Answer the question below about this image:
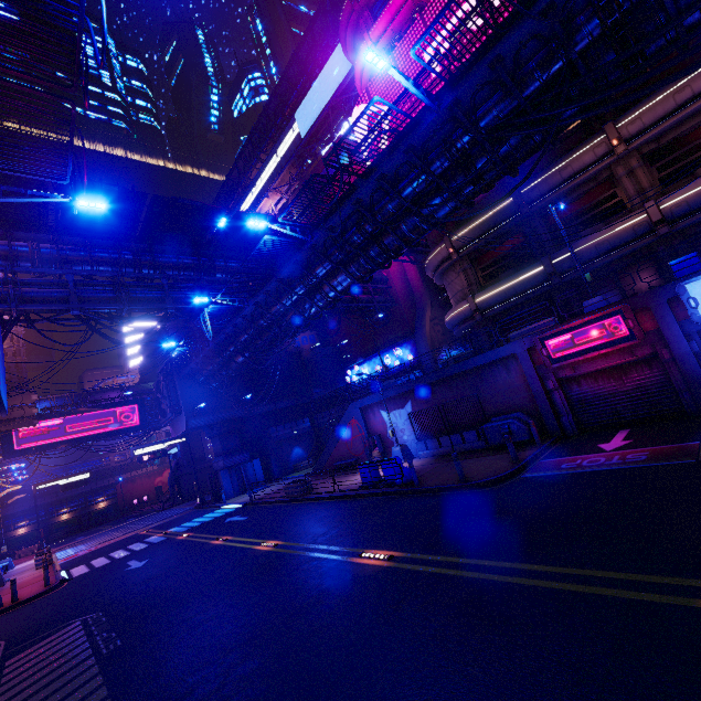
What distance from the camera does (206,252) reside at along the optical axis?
1044 inches

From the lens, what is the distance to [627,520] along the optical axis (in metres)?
7.18

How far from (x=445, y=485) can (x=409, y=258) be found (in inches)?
1046

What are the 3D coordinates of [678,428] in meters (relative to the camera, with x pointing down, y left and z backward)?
(2.69, -11.25, -12.10)

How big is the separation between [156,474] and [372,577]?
71.2m

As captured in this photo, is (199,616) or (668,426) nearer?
(199,616)

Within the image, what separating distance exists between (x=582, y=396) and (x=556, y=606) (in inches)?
518

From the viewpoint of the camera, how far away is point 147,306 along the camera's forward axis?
22.4 m

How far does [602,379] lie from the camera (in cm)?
1544

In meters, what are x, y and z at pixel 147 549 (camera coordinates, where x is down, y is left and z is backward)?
(12.00, 12.26, -21.33)

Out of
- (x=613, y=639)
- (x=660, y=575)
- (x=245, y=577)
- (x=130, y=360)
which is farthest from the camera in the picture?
(x=130, y=360)

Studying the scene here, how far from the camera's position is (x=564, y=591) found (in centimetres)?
564

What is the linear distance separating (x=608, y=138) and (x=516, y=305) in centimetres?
962

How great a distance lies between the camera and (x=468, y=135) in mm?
11757

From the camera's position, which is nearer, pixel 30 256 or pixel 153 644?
pixel 153 644

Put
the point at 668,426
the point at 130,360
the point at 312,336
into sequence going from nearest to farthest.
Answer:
the point at 668,426 < the point at 312,336 < the point at 130,360

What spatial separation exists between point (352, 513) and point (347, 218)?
1285 cm

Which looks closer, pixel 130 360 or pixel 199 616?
pixel 199 616

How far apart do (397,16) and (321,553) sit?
116ft

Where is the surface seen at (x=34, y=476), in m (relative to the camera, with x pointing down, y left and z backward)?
(19.92, 49.94, -55.92)

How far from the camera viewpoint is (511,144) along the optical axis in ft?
40.2

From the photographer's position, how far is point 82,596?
14.9 meters

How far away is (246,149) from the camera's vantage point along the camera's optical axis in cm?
5326
